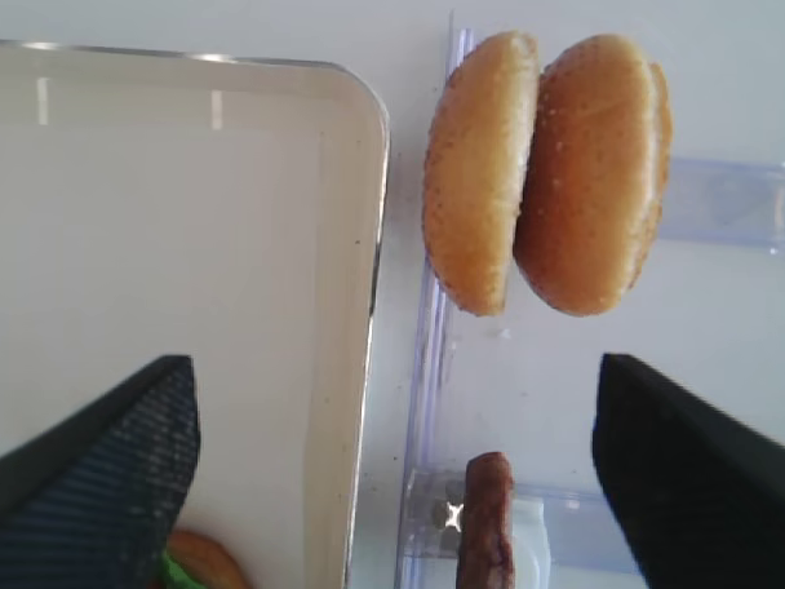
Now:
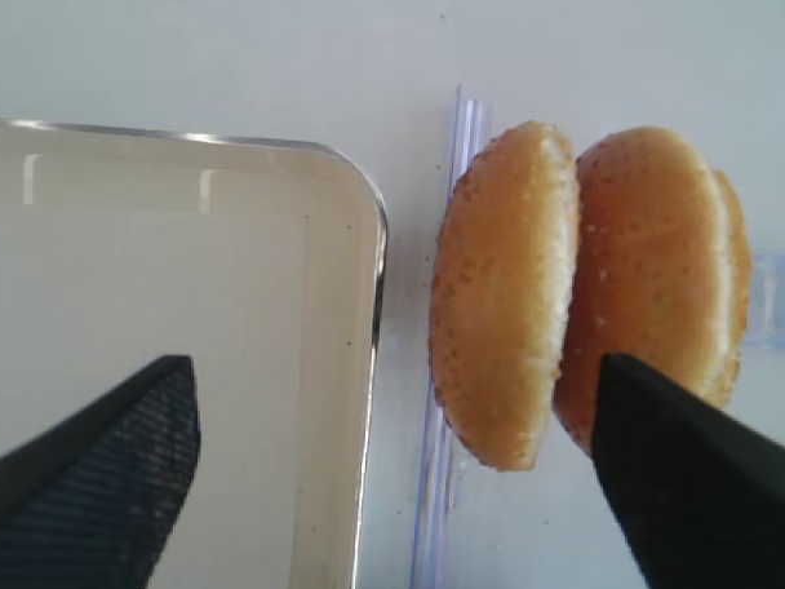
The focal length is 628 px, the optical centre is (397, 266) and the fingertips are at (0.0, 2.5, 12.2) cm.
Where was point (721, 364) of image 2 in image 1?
[647, 209]
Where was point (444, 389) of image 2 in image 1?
[433, 240]
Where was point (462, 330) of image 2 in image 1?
[446, 185]
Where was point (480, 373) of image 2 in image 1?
[459, 217]
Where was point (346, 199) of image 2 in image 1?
[355, 115]
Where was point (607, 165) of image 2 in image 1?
[567, 64]
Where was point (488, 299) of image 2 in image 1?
[465, 156]
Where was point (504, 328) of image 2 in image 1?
[477, 178]
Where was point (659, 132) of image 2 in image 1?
[610, 36]
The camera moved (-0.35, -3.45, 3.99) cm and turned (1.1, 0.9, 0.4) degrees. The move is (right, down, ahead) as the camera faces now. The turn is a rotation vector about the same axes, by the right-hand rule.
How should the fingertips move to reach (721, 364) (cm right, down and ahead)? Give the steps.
Same point in image 1: (647, 209)
Lens distortion: small
Corrected for the turn = (647, 209) rotated by (-1.1, -0.9, -0.4) degrees = (635, 220)
Disparity in y = 220 - 364 = -144 px
Pixels from centre = 220 - 266 = -46 px
Depth = (focal length * move down - pixels from centre * move ahead) / disparity = (628 * (-3.45) - (-46) * 3.99) / (-144) = (-2166.6 - (-183.54)) / (-144) = -1983.06 / (-144) = 13.8 cm
Right of the camera = (x - centre x) * depth / focal length = (721 - 397) * 13.8 / 628 = 7.1 cm
Down from the camera = (y - centre y) * depth / focal length = (364 - 266) * 13.8 / 628 = 2.2 cm
From the fingertips = (right, down, depth) - fingertips = (7.1, 2.2, 13.8) - (0.0, 2.5, 12.2) = (7.1, -0.3, 1.6) cm
Between the fingers? no
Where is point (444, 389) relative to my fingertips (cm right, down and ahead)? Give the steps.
Same point in image 1: (433, 240)
Lens distortion: small
Corrected for the turn = (433, 240) rotated by (-1.1, -0.9, -0.4) degrees = (423, 252)
Disparity in y = 252 - 389 = -137 px
Pixels from centre = 252 - 266 = -14 px
Depth = (focal length * move down - pixels from centre * move ahead) / disparity = (628 * (-3.45) - (-14) * 3.99) / (-137) = (-2166.6 - (-55.86)) / (-137) = -2110.74 / (-137) = 15.4 cm
Right of the camera = (x - centre x) * depth / focal length = (444 - 397) * 15.4 / 628 = 1.2 cm
Down from the camera = (y - centre y) * depth / focal length = (389 - 266) * 15.4 / 628 = 3.0 cm
From the fingertips = (right, down, depth) - fingertips = (1.2, 3.0, 15.4) - (0.0, 2.5, 12.2) = (1.2, 0.5, 3.2) cm
Between the fingers? no
